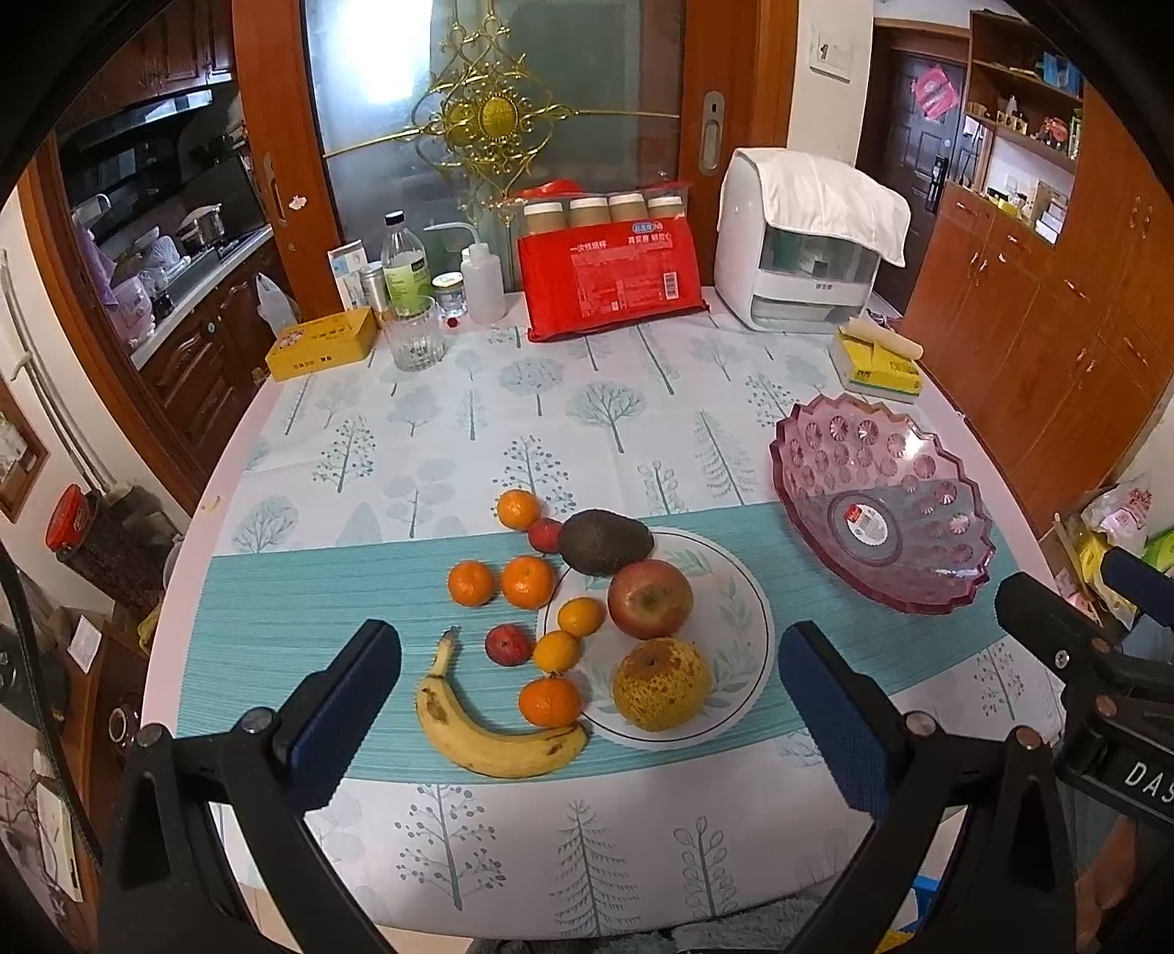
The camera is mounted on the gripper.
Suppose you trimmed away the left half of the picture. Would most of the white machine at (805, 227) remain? yes
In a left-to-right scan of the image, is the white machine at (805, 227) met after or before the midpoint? after
